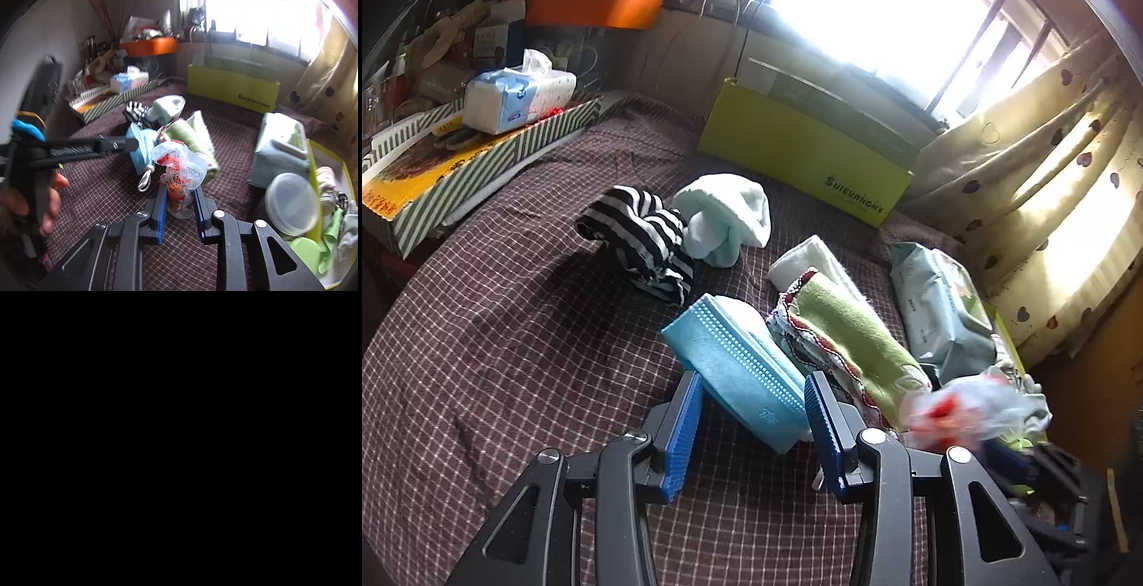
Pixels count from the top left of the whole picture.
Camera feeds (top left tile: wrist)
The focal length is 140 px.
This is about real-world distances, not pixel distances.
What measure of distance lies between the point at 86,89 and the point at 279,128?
79.6 centimetres

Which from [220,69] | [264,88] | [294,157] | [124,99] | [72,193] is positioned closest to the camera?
[294,157]

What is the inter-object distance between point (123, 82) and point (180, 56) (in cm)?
34.4

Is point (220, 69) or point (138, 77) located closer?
point (220, 69)

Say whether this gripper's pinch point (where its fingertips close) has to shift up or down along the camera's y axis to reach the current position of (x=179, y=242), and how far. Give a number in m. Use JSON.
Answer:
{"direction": "down", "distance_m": 0.064}

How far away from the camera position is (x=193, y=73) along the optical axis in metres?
0.370

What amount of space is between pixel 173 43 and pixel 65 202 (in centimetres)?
71.6

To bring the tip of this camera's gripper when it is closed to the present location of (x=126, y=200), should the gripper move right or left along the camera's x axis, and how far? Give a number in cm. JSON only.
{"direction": "left", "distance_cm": 7.2}

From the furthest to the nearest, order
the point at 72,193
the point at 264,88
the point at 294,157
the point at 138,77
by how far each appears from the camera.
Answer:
the point at 138,77, the point at 264,88, the point at 72,193, the point at 294,157

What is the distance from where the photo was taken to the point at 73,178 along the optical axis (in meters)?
0.190

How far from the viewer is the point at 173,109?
0.868 ft

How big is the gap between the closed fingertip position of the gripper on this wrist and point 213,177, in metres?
0.047

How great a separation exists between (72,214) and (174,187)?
169 mm

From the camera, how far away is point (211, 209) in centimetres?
8.4

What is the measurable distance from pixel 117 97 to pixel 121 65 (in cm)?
32.7

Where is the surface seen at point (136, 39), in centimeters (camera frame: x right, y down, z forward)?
(-19.2, -51.0, 45.0)

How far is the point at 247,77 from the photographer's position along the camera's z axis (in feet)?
0.954

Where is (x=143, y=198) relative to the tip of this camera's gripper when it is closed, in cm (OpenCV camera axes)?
(-4.7, 2.5, 4.1)

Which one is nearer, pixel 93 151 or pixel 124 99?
pixel 93 151

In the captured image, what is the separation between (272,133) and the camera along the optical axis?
16.3 centimetres

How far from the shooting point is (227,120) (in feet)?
0.968

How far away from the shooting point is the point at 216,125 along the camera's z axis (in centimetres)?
28.3

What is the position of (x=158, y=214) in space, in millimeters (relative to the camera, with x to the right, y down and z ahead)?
(-13, 39, 80)

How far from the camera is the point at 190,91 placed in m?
0.418

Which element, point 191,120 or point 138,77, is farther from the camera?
point 138,77

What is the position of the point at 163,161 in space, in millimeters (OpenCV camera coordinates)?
(-14, 9, 124)

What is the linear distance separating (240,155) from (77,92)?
0.762m
